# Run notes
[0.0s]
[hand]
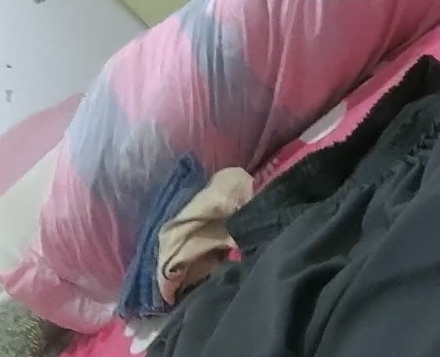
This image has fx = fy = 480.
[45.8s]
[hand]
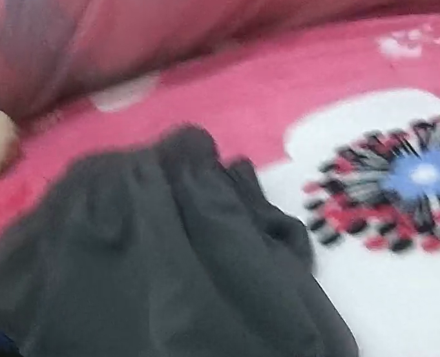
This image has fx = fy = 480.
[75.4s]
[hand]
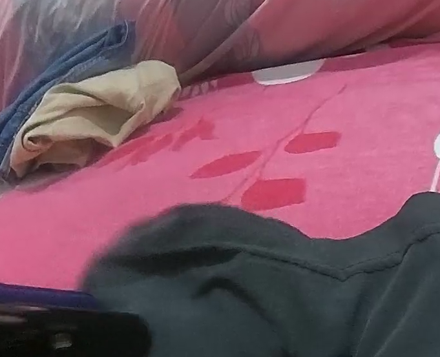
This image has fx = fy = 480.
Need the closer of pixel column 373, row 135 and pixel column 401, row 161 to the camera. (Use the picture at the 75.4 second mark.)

Pixel column 401, row 161.

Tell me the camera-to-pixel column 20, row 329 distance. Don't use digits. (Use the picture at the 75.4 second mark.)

Twelve centimetres.

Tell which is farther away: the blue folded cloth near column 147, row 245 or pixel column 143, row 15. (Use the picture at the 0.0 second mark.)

Pixel column 143, row 15.

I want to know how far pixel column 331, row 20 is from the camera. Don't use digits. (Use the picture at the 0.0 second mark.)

Sixty-four centimetres.

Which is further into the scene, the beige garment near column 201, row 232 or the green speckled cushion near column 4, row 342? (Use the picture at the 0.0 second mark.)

The green speckled cushion.

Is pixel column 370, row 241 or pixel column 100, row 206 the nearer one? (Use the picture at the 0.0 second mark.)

Pixel column 370, row 241.

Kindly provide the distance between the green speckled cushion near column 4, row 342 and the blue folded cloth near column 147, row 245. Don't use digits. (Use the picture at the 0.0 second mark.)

Fifty-three centimetres.

